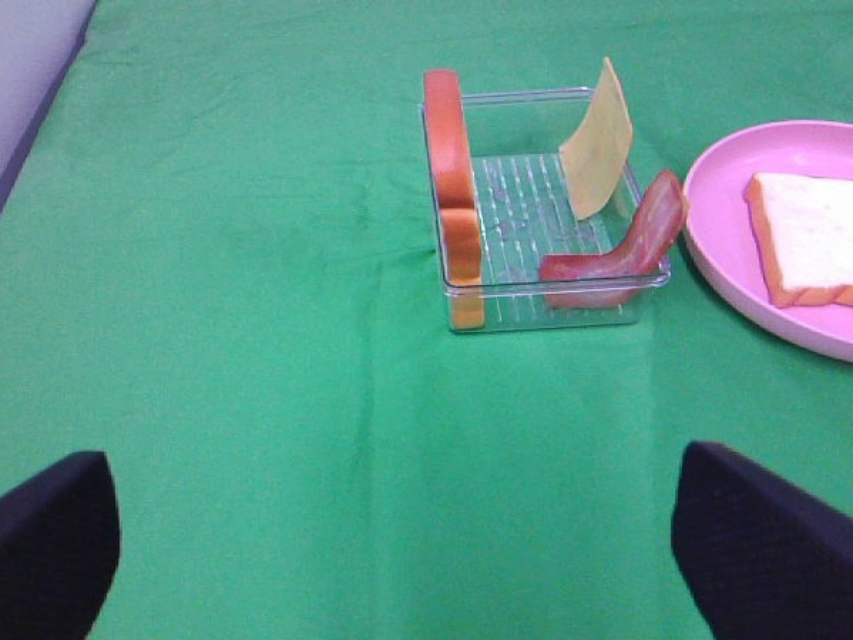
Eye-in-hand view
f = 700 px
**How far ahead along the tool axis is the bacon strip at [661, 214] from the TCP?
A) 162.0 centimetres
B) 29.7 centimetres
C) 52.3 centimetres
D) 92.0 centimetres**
B

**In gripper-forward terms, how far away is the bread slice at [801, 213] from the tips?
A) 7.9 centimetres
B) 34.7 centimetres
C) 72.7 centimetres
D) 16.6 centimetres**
B

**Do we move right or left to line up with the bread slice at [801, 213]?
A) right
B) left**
A

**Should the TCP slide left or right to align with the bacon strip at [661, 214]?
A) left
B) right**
B

